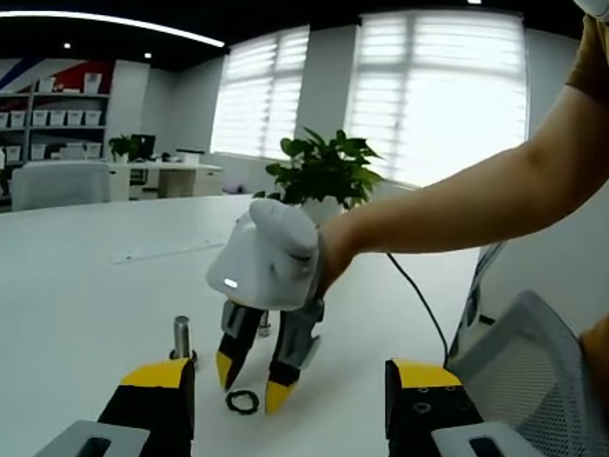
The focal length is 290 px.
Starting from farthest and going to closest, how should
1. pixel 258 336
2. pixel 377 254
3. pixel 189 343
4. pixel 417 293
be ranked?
pixel 377 254
pixel 417 293
pixel 258 336
pixel 189 343

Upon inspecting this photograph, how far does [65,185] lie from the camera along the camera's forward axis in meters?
1.03

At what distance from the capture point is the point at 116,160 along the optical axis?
84.84 inches

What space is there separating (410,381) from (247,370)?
0.899 ft

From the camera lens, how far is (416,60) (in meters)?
2.04

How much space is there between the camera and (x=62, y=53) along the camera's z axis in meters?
2.23

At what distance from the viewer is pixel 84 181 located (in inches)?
42.57

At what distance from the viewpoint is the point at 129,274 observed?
0.48 meters

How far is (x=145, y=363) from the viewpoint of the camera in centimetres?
27.9

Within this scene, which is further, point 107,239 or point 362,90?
point 362,90

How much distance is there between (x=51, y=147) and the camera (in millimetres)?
2279

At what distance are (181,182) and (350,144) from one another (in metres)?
2.21

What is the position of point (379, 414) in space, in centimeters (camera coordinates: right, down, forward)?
(8.8, 20.7, 27.3)

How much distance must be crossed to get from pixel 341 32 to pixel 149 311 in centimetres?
294.5

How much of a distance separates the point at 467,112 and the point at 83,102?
3.98 metres

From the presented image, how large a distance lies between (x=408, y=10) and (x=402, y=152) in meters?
1.39

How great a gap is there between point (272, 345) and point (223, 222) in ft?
2.25

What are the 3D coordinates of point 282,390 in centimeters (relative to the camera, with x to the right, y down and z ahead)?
(-1.8, 14.9, 24.1)

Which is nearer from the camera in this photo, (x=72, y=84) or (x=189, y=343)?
(x=189, y=343)

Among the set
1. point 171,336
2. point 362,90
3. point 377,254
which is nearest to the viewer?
point 171,336

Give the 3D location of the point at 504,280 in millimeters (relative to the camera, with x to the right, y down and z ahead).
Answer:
(1470, 363, 1747)

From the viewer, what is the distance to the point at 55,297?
1.096ft

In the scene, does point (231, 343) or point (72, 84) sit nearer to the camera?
point (231, 343)
